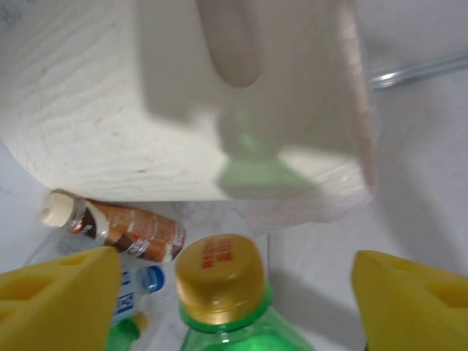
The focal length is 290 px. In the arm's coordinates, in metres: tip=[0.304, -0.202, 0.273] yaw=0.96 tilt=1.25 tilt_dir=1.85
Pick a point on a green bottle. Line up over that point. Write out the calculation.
Green bottle: at (224, 292)
Going straight down, the gripper lands at: (235, 263)
Error right in the image ≈ -0.009 m
Error up in the image ≈ -0.008 m
Image right, in the arm's axes = (cos(yaw), sin(yaw)) = (cos(0.96), sin(0.96)) = (0.574, 0.819)
Image up, in the arm's axes = (-sin(yaw), cos(yaw)) = (-0.819, 0.574)
Move = error right × image right + error up × image up = -0.009 × (0.574, 0.819) + (-0.008) × (-0.819, 0.574) = (0.001, -0.012) m
Goal = tip + move = (0.304, -0.202) + (0.001, -0.012) = (0.305, -0.214) m
Distance to move = √(0.001² + (-0.012)²) = 0.012 m
Lined up before moving (within 0.02 m)? 0.012 < 0.02, so yes
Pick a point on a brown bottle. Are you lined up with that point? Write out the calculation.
Brown bottle: at (143, 234)
Going straight down, the gripper lands at: (235, 263)
Error right in the image ≈ 0.157 m (measured parallel to the ground, though from here the point appears left of the landing spot)
Error up in the image ≈ 0.034 m
Image right, in the arm's axes = (cos(yaw), sin(yaw)) = (cos(0.96), sin(0.96)) = (0.574, 0.819)
Image up, in the arm's axes = (-sin(yaw), cos(yaw)) = (-0.819, 0.574)
Move = error right × image right + error up × image up = 0.157 × (0.574, 0.819) + 0.034 × (-0.819, 0.574) = (0.062, 0.148) m
Goal = tip + move = (0.304, -0.202) + (0.062, 0.148) = (0.366, -0.054) m
Distance to move = √(0.062² + 0.148²) = 0.160 m
Lined up (within 0.02 m)? 0.160 ≥ 0.02, so no
